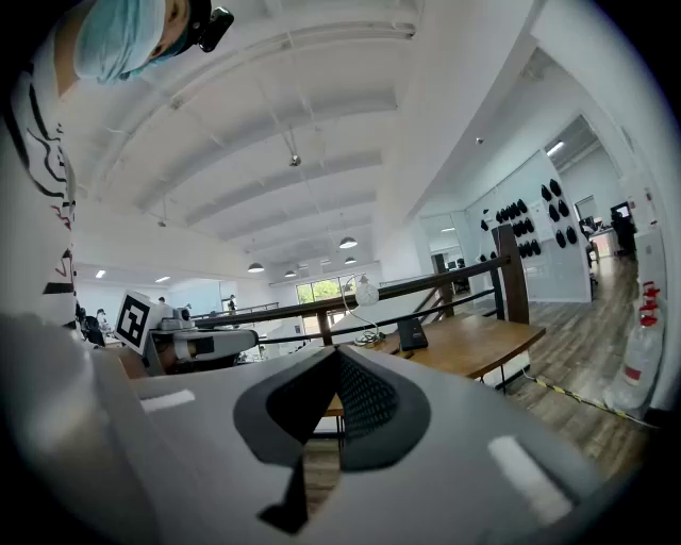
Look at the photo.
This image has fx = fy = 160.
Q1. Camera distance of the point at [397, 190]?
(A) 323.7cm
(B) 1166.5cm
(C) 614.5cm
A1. A

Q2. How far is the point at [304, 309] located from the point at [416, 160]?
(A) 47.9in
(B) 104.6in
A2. B

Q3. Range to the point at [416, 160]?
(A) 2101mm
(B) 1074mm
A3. A

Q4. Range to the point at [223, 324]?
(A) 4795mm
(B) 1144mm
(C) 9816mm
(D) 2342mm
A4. B

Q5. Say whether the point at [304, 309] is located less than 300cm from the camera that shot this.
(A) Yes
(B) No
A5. A

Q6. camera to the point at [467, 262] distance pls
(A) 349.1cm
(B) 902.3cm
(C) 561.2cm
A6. A

